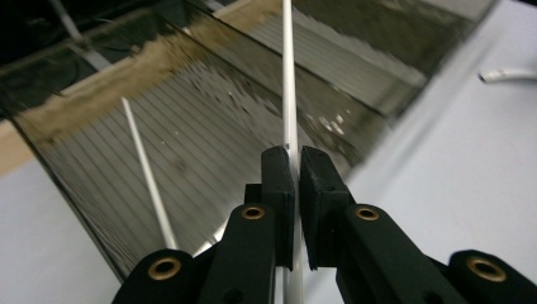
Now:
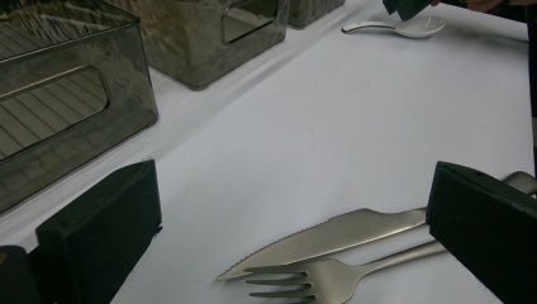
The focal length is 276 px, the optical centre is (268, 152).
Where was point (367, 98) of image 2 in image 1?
[521, 179]
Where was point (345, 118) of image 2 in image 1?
[501, 206]
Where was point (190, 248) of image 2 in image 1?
out of view
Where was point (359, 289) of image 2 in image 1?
out of view
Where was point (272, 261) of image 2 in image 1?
out of view
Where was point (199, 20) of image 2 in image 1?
[385, 123]
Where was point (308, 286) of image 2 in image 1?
out of view
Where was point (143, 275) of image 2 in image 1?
out of view
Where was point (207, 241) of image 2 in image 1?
out of view
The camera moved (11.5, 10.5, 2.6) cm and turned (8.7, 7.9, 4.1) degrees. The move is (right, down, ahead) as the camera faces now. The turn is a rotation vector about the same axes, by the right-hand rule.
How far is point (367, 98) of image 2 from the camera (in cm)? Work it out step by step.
In image 1: (521, 179)
Lens distortion: small
With the camera's turn undone = (521, 179) rotated by (-8.7, -7.9, -4.1) degrees = (465, 202)
Parallax in y = 202 − 98 = 104 px
Pixels from centre = 202 − 152 = 50 px
Depth = (focal length × move down − pixels from centre × move ahead) / parallax = (276 × 10.5 − 50 × 2.6) / 104 = (2898 − 130) / 104 = 2768 / 104 = 26.6 cm
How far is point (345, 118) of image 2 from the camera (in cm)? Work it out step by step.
In image 1: (501, 206)
Lens distortion: small
With the camera's turn undone = (501, 206) rotated by (-8.7, -7.9, -4.1) degrees = (453, 229)
Parallax in y = 229 − 118 = 111 px
Pixels from centre = 229 − 152 = 77 px
Depth = (focal length × move down − pixels from centre × move ahead) / parallax = (276 × 10.5 − 77 × 2.6) / 111 = (2898 − 200.2) / 111 = 2697.8 / 111 = 24.3 cm
